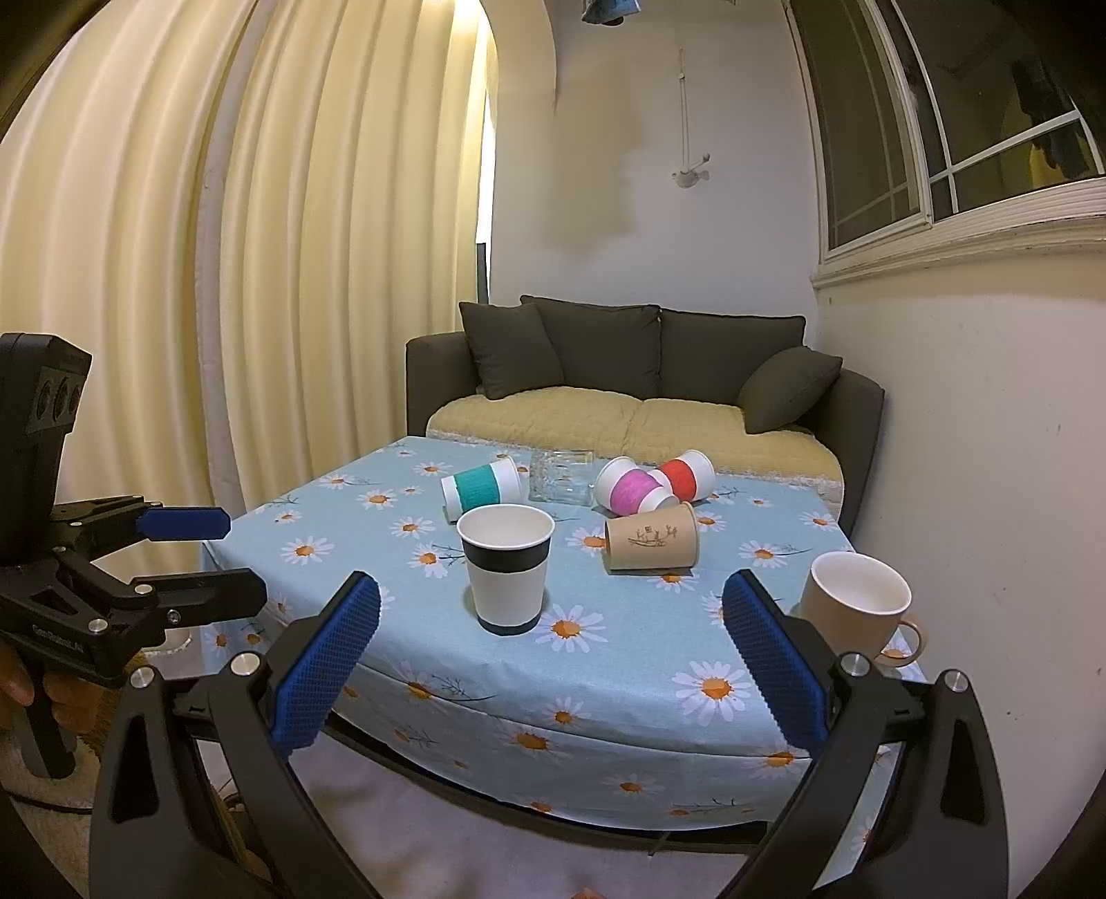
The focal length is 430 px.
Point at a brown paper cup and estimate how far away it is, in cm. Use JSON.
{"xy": [662, 538], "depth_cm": 39.9}
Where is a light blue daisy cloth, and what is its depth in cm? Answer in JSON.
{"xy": [628, 713], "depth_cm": 26.4}
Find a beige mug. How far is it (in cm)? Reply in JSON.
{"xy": [862, 616], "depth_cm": 23.6}
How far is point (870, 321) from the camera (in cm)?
89.0
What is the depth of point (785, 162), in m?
1.195
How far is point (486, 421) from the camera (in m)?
1.168
